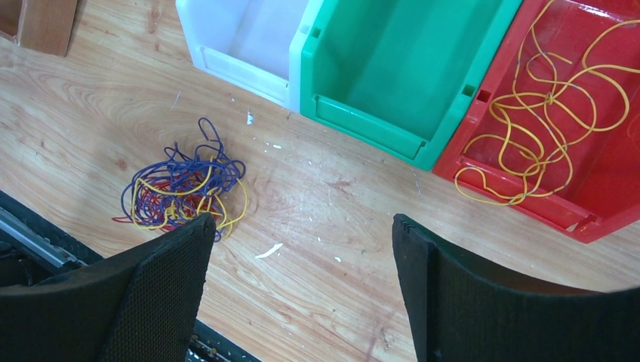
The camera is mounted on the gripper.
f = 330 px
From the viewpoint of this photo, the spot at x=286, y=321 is 32.9 cm away.
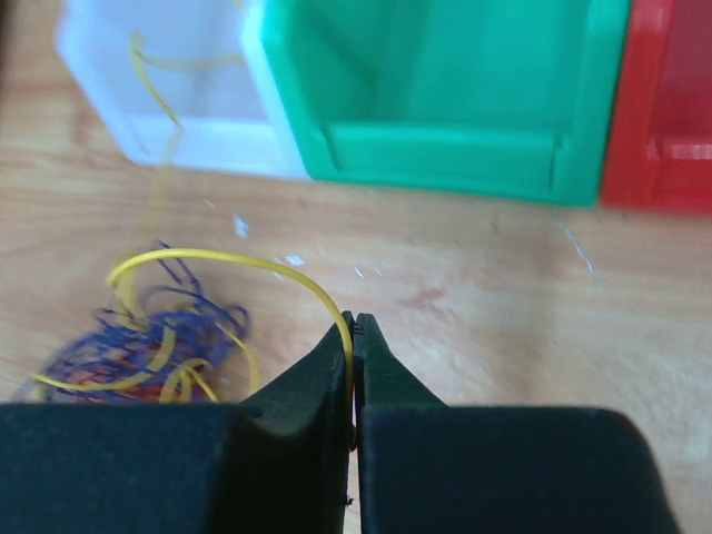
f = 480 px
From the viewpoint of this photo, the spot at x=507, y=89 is 21.2 cm away.
